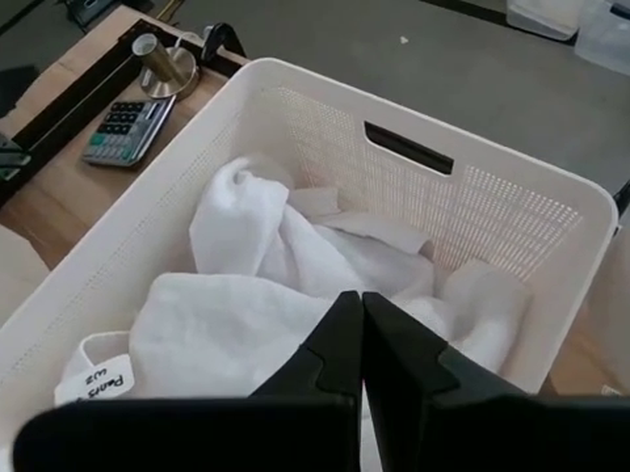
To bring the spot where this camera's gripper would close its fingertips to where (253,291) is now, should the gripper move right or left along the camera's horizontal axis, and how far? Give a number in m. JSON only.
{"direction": "left", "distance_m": 0.053}

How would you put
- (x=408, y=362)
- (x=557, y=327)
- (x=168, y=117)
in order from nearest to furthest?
(x=408, y=362) → (x=557, y=327) → (x=168, y=117)

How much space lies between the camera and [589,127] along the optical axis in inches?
56.79

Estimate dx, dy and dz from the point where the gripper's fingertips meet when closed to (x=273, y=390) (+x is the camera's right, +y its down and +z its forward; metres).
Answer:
(-0.018, 0.003, -0.049)

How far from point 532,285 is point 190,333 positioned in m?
0.261

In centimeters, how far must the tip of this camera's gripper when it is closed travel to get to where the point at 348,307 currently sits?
1.6

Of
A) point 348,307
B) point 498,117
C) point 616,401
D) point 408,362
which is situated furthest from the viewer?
point 498,117

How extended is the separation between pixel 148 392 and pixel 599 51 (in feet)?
6.119

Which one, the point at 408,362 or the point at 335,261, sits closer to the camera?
the point at 408,362

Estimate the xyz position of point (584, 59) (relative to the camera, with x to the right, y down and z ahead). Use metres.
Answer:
(1.021, -0.668, 1.580)

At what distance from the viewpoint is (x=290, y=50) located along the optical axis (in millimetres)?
1932

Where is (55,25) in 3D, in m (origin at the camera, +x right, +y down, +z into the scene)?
(-1.446, -1.175, 2.381)

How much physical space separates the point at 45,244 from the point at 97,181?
11.3 centimetres

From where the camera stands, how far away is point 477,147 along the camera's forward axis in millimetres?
290

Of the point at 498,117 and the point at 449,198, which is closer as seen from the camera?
the point at 449,198

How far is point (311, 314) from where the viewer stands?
0.909ft

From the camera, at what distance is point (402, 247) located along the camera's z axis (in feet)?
1.206

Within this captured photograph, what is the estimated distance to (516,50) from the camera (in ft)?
5.469

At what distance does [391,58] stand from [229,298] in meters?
1.731

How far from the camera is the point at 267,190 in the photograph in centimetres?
33.3

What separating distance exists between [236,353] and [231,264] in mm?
73

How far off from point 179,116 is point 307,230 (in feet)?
1.357

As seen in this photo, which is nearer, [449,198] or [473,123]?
[449,198]

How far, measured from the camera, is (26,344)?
30.5 centimetres

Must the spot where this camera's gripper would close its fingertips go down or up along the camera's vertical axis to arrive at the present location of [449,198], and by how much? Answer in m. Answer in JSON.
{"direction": "up", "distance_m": 0.050}

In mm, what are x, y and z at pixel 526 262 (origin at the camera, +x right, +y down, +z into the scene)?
(174, 22, 345)

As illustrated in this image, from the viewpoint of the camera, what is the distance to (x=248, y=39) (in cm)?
202.6
